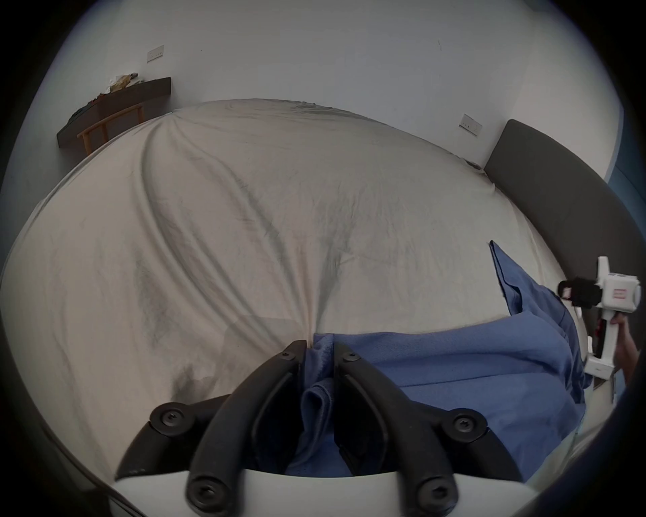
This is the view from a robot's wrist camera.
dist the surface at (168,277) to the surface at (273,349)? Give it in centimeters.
9.9 centimeters

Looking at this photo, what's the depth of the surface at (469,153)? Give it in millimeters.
933 millimeters

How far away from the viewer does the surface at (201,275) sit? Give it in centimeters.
12.4 centimeters

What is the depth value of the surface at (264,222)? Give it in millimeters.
164 millimeters

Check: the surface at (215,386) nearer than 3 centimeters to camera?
No

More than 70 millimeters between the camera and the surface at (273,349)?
Yes

